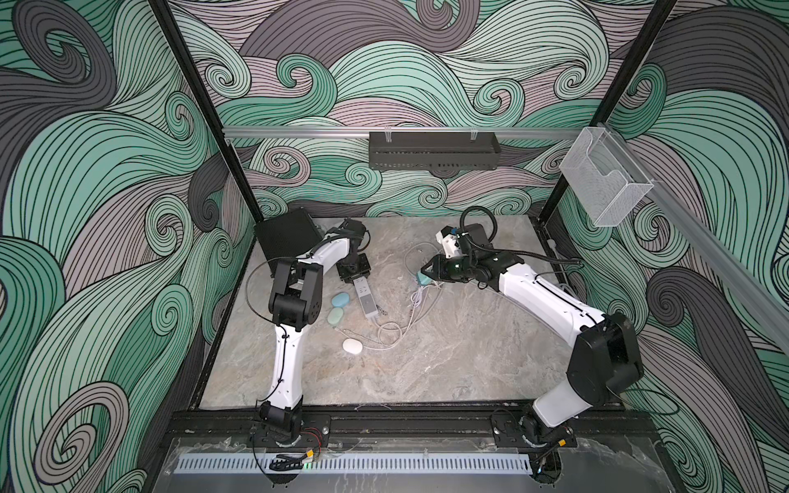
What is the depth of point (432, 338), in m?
0.90
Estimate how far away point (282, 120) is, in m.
0.96
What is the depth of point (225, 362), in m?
0.87
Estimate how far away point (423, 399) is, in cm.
80.2
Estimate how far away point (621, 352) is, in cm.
47.6
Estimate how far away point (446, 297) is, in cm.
100.6
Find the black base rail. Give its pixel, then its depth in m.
(334, 425), 0.764 m
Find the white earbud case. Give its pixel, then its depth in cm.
(352, 345), 87.8 cm
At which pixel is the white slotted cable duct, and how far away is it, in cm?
(187, 465), 70.7 cm
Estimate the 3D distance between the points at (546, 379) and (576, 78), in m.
0.86
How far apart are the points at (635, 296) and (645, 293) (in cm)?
3.3
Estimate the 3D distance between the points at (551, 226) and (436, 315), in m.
0.66
